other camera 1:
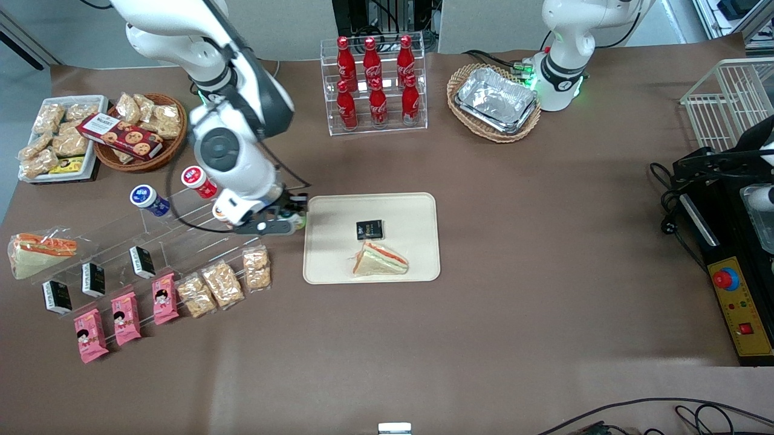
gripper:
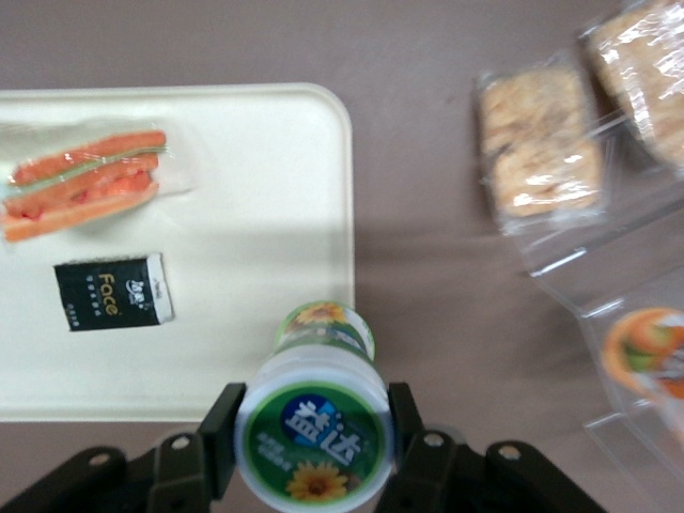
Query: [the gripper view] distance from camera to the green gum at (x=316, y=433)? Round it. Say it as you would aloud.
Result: five inches
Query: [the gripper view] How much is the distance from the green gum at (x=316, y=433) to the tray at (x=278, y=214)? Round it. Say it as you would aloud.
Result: nine inches
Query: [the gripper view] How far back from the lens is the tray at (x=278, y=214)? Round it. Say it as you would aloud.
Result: thirteen inches
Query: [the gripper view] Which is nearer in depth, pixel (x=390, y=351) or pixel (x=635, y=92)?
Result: pixel (x=635, y=92)
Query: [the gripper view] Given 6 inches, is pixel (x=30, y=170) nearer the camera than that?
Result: no
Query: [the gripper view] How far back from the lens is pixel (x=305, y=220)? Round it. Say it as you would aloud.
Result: thirteen inches
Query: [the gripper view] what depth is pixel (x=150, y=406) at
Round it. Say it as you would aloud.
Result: fourteen inches
